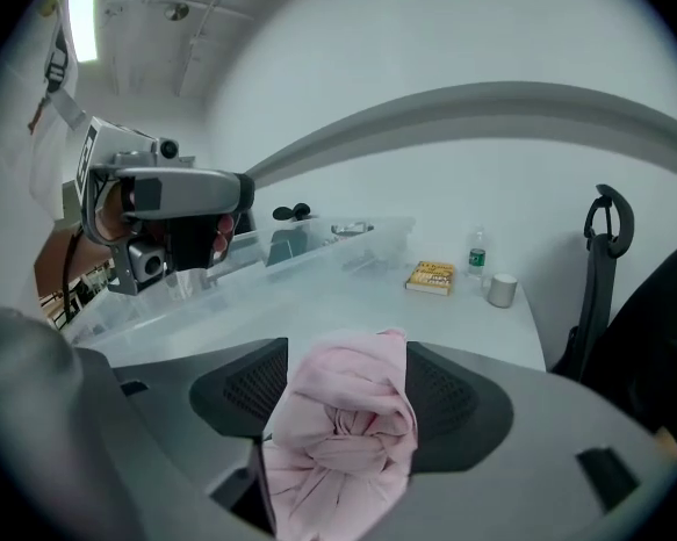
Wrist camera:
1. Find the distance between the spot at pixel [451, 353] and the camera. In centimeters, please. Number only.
6.8
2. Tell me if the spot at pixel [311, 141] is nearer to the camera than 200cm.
Yes.
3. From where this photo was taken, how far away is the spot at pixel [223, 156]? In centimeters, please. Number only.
156.3
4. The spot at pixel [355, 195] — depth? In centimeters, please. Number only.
92.3
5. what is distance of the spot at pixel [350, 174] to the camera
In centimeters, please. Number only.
89.2
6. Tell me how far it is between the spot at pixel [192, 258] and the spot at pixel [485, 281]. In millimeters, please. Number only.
864
